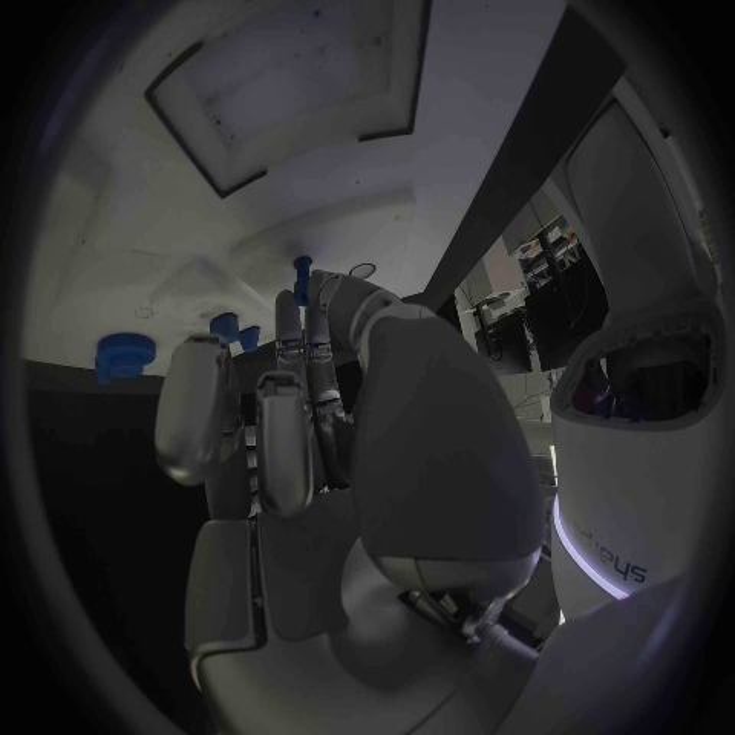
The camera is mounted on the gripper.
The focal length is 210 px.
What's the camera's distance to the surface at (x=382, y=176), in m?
0.084 m

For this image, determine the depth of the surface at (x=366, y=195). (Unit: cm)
9.3 cm

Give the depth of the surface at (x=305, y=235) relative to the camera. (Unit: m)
0.101 m

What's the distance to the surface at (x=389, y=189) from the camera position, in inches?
3.6 in

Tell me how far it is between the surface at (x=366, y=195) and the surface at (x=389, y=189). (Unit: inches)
0.5 in

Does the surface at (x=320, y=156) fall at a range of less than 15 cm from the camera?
yes

